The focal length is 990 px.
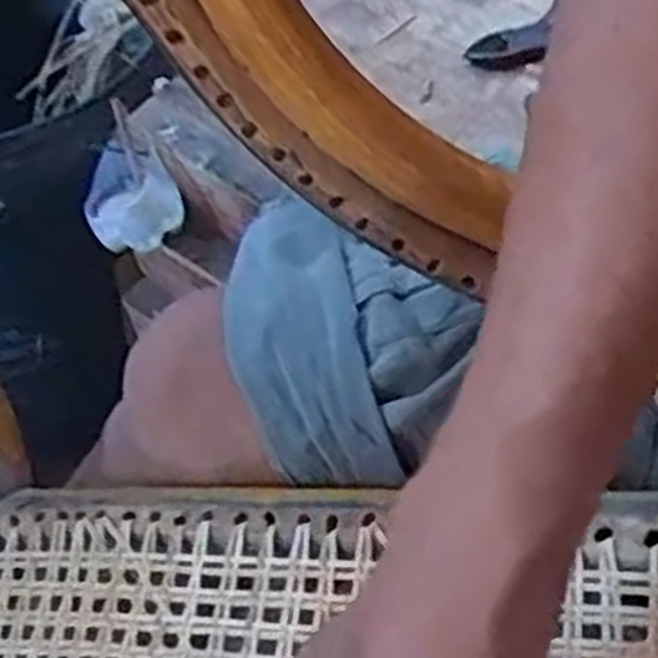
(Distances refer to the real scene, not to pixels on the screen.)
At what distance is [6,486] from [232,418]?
0.120 metres

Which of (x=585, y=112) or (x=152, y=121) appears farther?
(x=152, y=121)

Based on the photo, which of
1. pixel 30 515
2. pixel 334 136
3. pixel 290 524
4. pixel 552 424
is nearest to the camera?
pixel 552 424

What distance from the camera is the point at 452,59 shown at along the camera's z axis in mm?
596

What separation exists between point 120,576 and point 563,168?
24.7cm

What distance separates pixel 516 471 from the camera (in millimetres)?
229

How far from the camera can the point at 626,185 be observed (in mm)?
236

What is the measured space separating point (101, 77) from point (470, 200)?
44.1cm

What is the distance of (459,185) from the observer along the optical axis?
1.090 feet

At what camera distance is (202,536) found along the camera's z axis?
15.42 inches

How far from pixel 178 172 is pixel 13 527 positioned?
0.234 m

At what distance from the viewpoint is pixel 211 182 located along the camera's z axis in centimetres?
56.6

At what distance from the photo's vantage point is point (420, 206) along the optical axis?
0.334 metres

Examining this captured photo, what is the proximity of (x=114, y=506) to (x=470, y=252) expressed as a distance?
0.615 feet

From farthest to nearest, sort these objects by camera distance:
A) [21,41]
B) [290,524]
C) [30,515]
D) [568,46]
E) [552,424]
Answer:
[21,41] → [30,515] → [290,524] → [568,46] → [552,424]

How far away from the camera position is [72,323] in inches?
27.88

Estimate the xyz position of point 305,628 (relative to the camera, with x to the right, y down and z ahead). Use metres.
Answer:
(-0.008, 0.108, 0.354)

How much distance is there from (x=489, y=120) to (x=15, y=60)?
0.502 metres

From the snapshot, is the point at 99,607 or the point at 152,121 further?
the point at 152,121

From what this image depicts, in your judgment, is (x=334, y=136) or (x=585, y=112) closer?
(x=585, y=112)

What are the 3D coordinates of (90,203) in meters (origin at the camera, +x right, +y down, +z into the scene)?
(-0.141, -0.074, 0.604)

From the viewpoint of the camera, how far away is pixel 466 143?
0.553 metres

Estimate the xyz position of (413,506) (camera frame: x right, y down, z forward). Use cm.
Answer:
(2.2, 4.6, 25.4)
